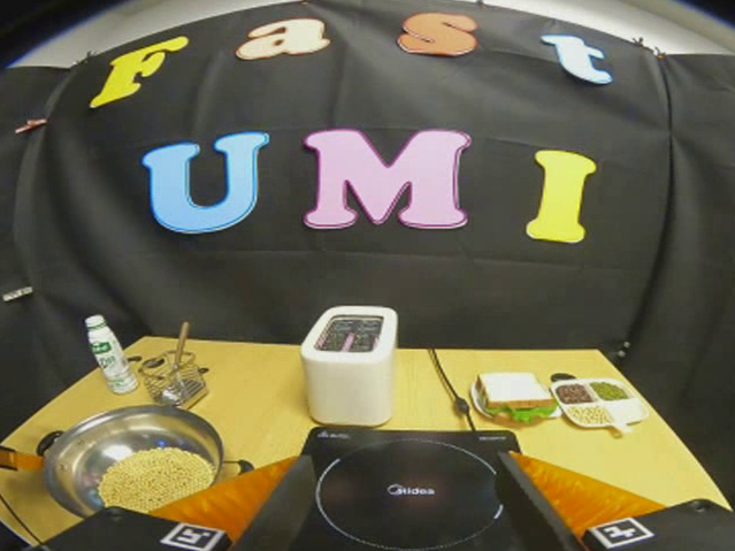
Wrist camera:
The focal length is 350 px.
**Is pixel (589, 321) or is pixel (540, 484) the farther one from the camera?
(1) pixel (540, 484)
(2) pixel (589, 321)**
(2) pixel (589, 321)

**Distance of pixel (502, 333) from the lens?
(1) 32 inches
(2) 61 inches**
(1) 32 inches

**distance camera pixel (604, 257)
(1) 29 inches
(2) 19 inches**
(1) 29 inches

**What distance separates pixel (600, 451) from the camera?
(1) 14 inches
(2) 30 inches**
(1) 14 inches

**What depth does the camera see pixel (330, 347) at?
(1) 2 inches
(2) 18 inches
(3) 5 inches
(4) 9 inches**
(2) 18 inches

